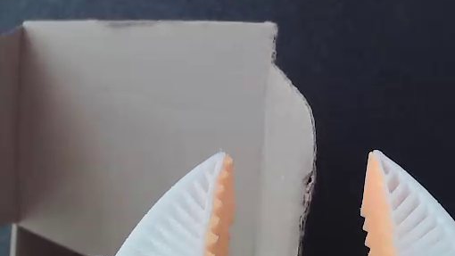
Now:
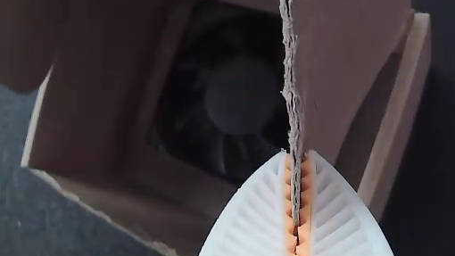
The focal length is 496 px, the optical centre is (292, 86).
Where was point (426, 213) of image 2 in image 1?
out of view
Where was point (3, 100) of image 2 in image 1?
out of view
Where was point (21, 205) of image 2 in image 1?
out of view
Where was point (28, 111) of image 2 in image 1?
out of view
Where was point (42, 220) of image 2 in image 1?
out of view
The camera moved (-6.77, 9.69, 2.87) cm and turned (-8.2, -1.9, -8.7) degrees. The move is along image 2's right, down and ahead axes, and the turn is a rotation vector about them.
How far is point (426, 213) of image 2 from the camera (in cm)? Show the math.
In image 1: out of view, so can't triangulate
Estimated depth ≈ 24.6 cm
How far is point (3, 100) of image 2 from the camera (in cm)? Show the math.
In image 1: out of view, so can't triangulate
Estimated depth ≈ 35.2 cm
